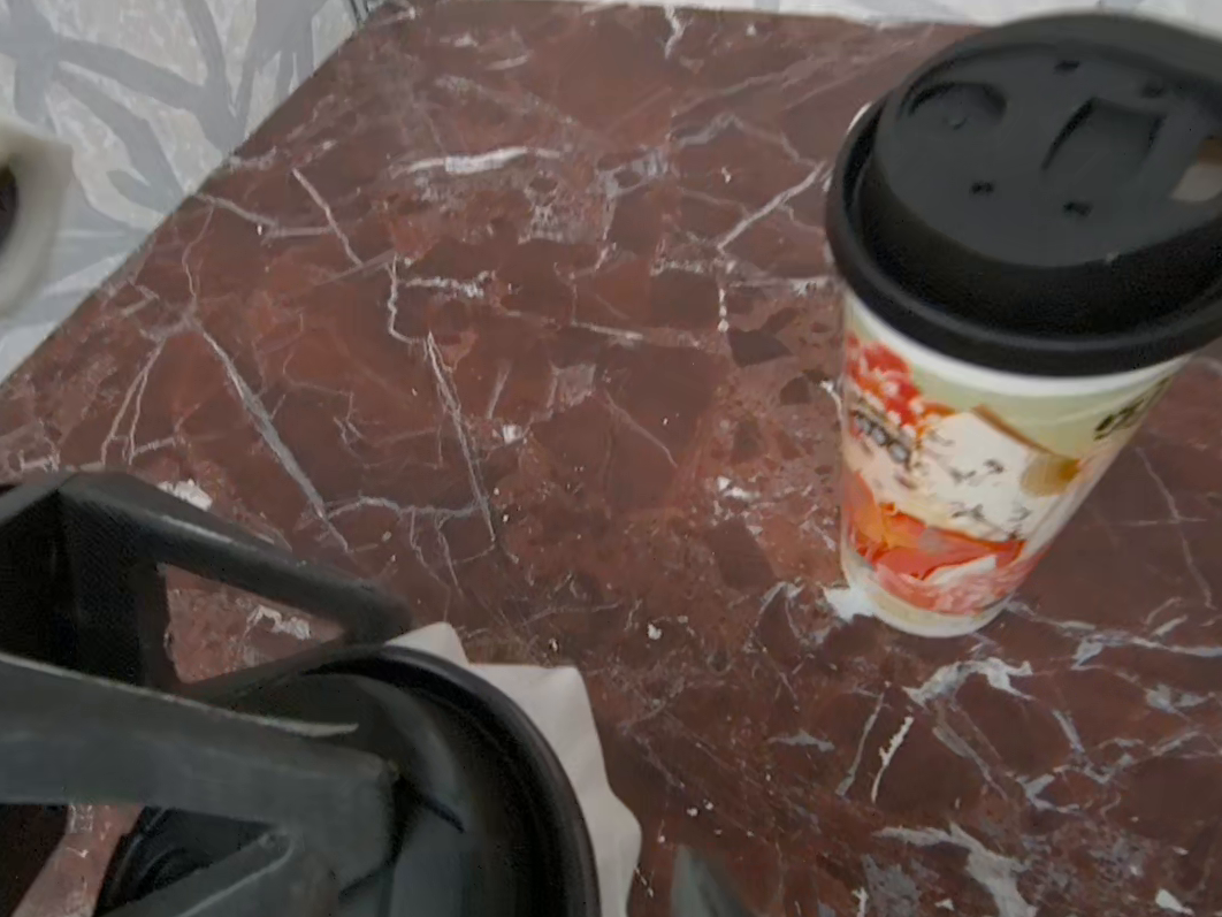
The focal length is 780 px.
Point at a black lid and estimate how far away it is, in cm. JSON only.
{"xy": [1070, 204], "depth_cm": 15.6}
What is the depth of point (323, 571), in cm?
17.6
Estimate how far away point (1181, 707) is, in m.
0.259
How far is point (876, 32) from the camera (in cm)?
49.5
